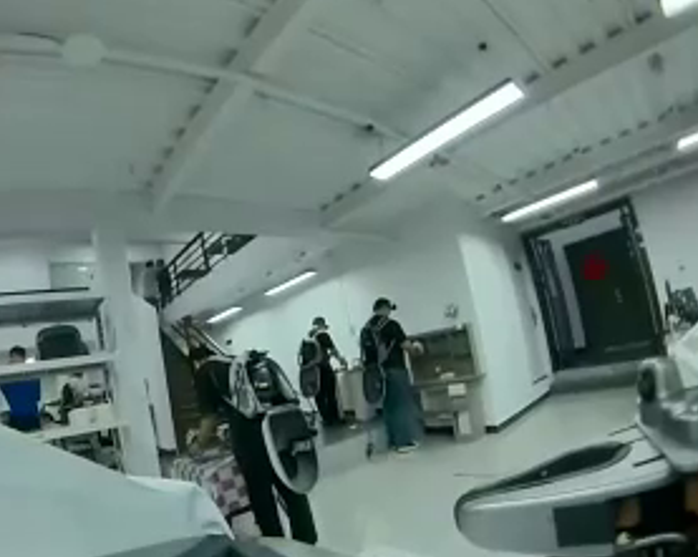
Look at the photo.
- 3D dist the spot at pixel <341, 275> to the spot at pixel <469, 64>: 3.0 meters
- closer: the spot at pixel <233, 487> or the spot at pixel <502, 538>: the spot at pixel <502, 538>
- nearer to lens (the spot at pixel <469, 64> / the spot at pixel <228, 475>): the spot at pixel <228, 475>
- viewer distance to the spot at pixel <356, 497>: 2.8 meters
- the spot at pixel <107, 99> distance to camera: 1.9 meters
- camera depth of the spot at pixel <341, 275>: 5.1 meters
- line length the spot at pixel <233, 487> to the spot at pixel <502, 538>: 2.1 meters
